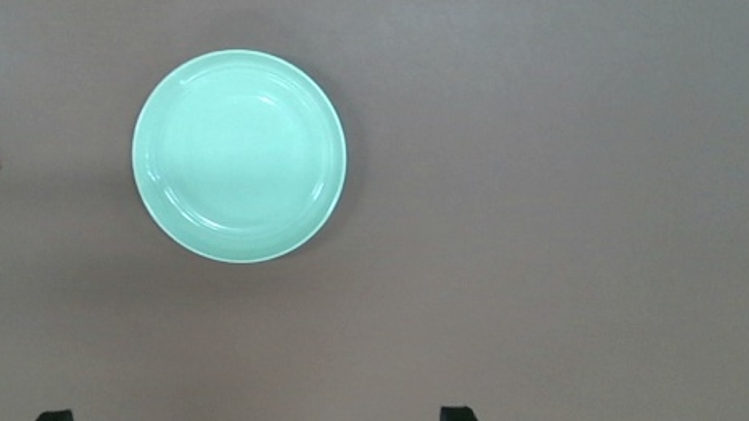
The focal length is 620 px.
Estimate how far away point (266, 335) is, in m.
0.625
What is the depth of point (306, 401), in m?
0.636
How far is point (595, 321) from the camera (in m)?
0.606
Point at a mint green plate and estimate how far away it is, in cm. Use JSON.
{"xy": [239, 155], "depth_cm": 59.2}
